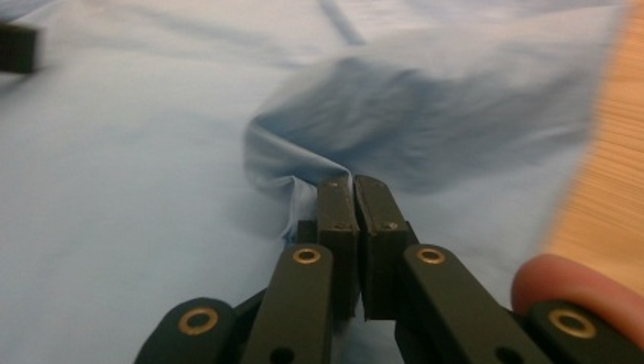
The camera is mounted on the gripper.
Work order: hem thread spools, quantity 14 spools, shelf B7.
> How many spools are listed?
14 spools
> How much more remote from the camera is point (119, 58) than point (313, 149) (centimeters)? Tell me briefly.
Looks like 5.4 cm.
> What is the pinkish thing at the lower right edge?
A person's fingertip
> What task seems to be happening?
Grasping or folding blue fabric
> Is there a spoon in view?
No, there is no spoon in view.
